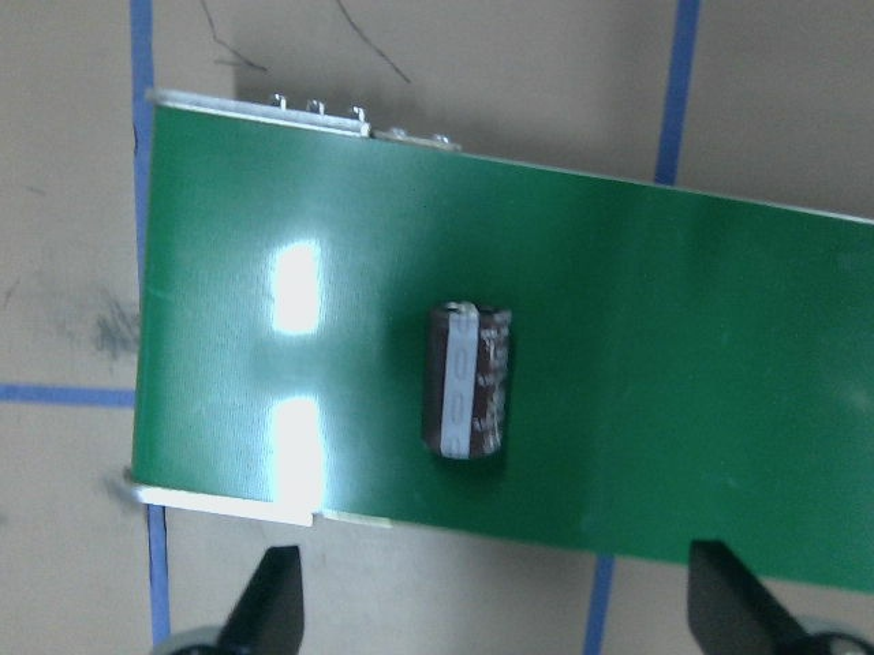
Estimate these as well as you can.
1. Would the capacitor remain out ahead of the end effector after it moves 100 millimetres forward? Answer in JSON.
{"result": false}
2. sideways + vertical offset from gripper axis to the capacitor
In millimetres, please. Answer in JSON. Positive means left and down.
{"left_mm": 2, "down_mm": -48}
